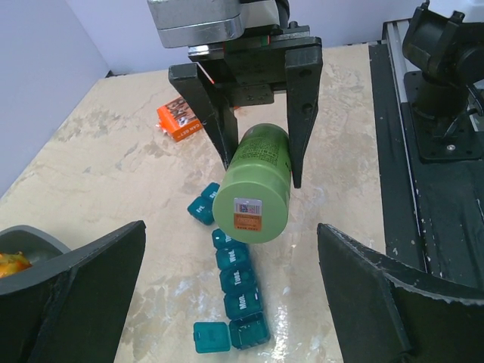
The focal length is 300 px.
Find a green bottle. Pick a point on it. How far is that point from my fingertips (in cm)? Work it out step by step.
Where the fingertips would meet: pixel (230, 232), depth: about 14.8 cm
Green bottle: pixel (251, 203), depth: about 18.6 cm
Ahead = object depth - fingertip depth = 18.6 - 14.8 = 3.8 cm
Right of the fingertips: about 1.1 cm
Down from the fingertips: about -1.2 cm
Total distance = sqrt(ahead^2 + right^2 + down^2) = sqrt(3.8^2 + 1.1^2 + (-1.2)^2) = 4.1 cm
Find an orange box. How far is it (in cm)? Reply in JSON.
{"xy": [178, 121], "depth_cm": 55.2}
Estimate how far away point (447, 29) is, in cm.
31.4
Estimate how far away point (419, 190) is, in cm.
36.8
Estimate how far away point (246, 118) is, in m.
0.546
